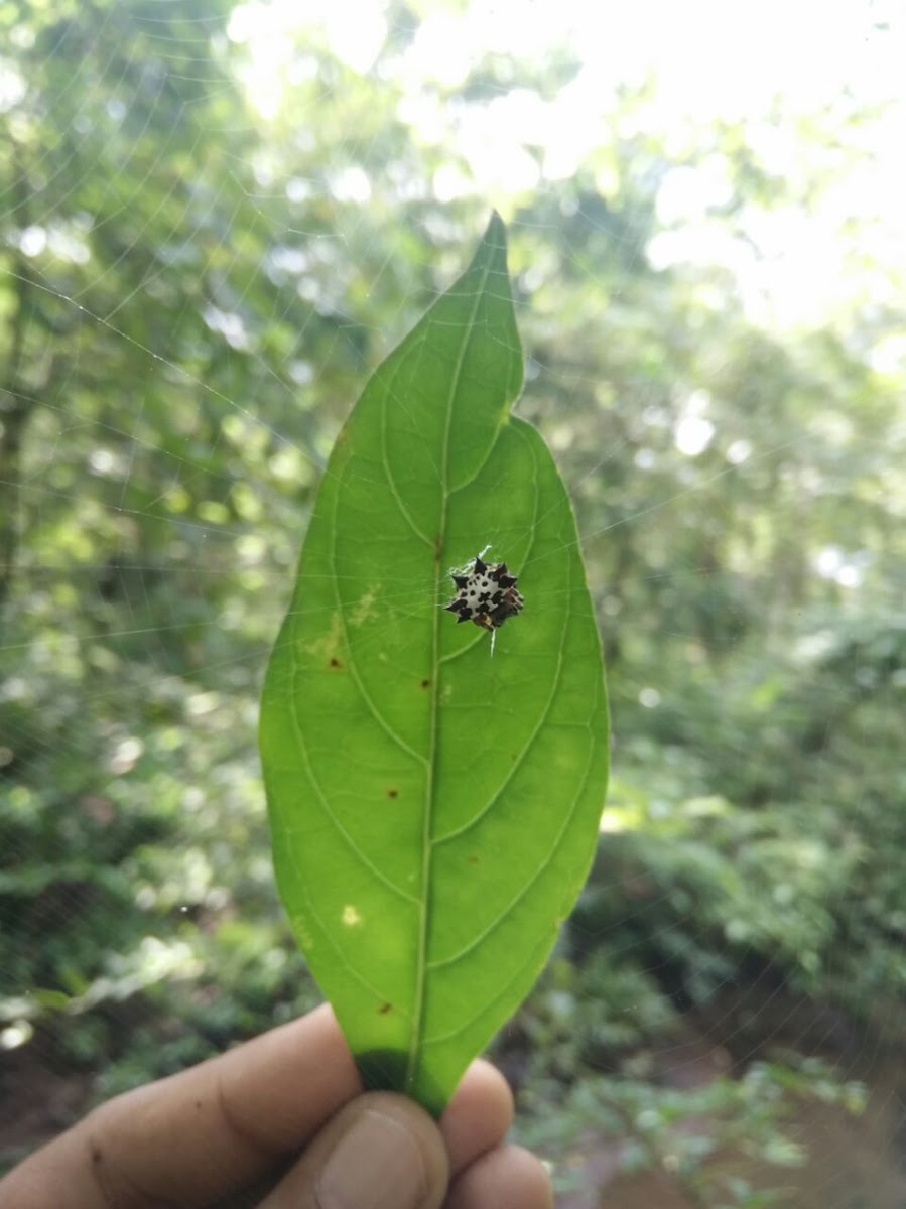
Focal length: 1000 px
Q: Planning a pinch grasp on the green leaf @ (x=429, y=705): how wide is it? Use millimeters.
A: The green leaf @ (x=429, y=705): about 42 millimeters.
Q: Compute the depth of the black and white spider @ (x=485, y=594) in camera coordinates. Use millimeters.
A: That's 125 millimeters.
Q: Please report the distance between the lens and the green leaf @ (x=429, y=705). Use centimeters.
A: Depth: 12.3 centimeters.
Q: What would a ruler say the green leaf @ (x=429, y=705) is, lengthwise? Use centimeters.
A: Probably 10.9 centimeters.
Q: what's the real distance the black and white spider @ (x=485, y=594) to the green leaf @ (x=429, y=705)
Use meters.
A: Straight line: 0.015 meters.
